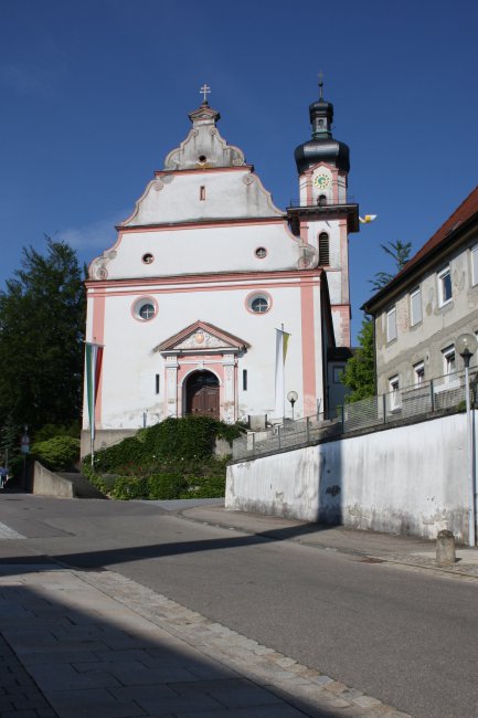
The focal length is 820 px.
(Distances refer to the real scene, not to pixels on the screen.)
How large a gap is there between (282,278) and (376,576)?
30.7 m

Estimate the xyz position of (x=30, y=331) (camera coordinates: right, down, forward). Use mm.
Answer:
(-13547, -1756, 53062)

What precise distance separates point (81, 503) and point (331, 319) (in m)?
30.0

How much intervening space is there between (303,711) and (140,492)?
98.3ft

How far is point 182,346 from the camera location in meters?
41.1

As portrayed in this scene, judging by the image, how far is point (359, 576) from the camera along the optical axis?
36.3 ft

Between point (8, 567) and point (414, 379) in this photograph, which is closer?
point (8, 567)

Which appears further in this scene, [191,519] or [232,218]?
[232,218]

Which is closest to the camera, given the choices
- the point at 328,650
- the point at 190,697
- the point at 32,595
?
the point at 190,697

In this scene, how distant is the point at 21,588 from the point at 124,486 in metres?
25.7

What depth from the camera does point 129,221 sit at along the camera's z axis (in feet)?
141

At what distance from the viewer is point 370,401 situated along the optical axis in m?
19.5

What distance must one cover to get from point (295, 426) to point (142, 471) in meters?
13.6

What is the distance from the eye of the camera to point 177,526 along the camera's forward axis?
20.0m

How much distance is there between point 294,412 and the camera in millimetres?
39375

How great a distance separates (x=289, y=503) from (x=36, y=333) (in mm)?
33117

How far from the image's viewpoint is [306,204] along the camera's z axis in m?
60.2

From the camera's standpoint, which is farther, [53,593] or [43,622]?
[53,593]

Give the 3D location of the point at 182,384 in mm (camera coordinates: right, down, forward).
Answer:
(-2825, 1302, 41000)

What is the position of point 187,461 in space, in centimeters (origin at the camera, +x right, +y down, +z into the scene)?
(-230, 452, 3616)

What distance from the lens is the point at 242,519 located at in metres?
22.3

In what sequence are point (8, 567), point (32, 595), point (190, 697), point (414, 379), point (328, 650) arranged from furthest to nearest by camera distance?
point (414, 379), point (8, 567), point (32, 595), point (328, 650), point (190, 697)

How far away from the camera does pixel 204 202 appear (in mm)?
42719
